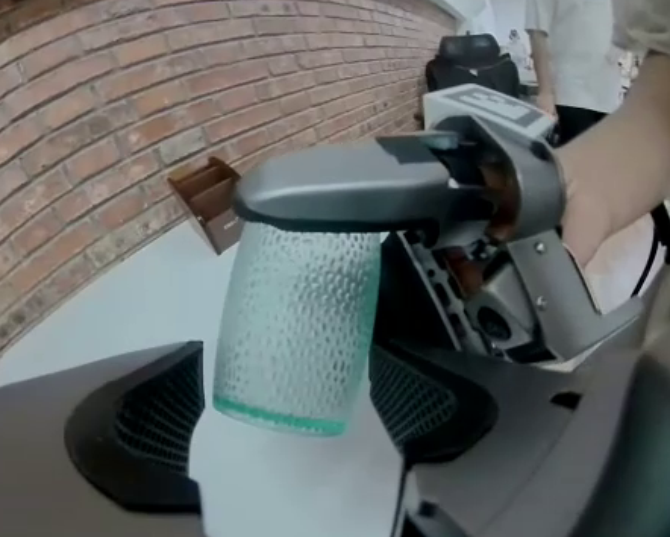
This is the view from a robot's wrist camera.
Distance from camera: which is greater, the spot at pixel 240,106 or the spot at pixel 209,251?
The spot at pixel 240,106 is farther.
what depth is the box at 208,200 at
Maybe 32.0 centimeters.
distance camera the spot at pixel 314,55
Roughly 53.7 centimeters.
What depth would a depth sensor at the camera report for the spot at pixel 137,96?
About 26.3 centimeters.
